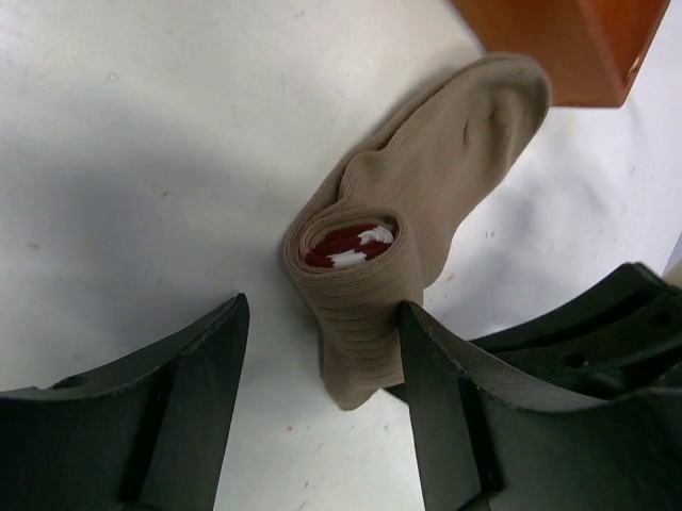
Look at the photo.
Question: What is the Euclidean distance between the ribbed tan fabric sock at (426, 202) and the point at (218, 201)? Give it in millimeters. Reply in plain English.
Answer: roughly 97 mm

Question: Pick the nearer of the point at (97, 240) and the ribbed tan fabric sock at (426, 202). Reply in plain English.
Answer: The point at (97, 240) is closest.

Question: the camera and the point at (226, 46) more than 60 mm apart?
Answer: Yes

Question: Does the point at (173, 179) sit beyond the 80 mm mark from the camera?
Answer: Yes

Question: What distance separates the point at (632, 278) from the camera? Give it in millimeters. Reply in plain English.
Answer: 174 mm from the camera.

Question: How much distance separates the camera from the point at (297, 463)? Give it in millimeters. Reply in plain English.
Answer: About 202 mm from the camera.

Question: Please determine whether the point at (218, 201) is closer to the camera than the point at (662, 66).
Answer: Yes

